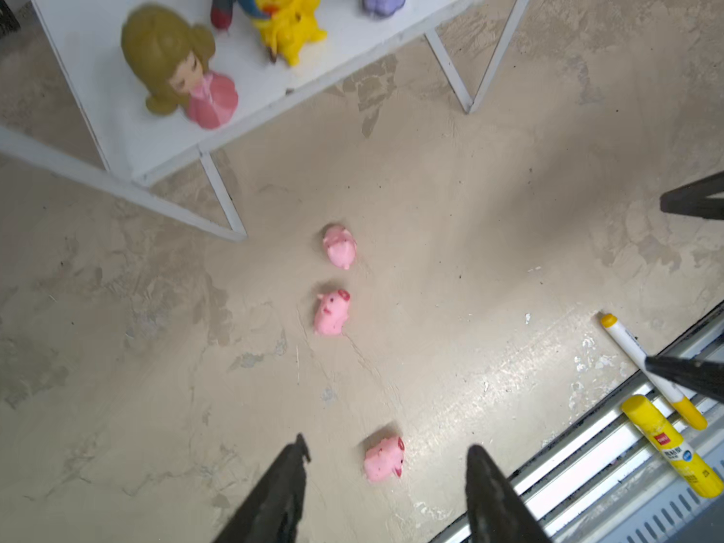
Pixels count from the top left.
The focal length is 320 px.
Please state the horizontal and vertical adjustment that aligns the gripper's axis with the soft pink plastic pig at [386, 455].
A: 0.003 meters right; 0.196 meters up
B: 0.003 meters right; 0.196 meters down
B

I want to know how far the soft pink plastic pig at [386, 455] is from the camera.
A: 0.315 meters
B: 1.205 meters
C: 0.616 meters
A

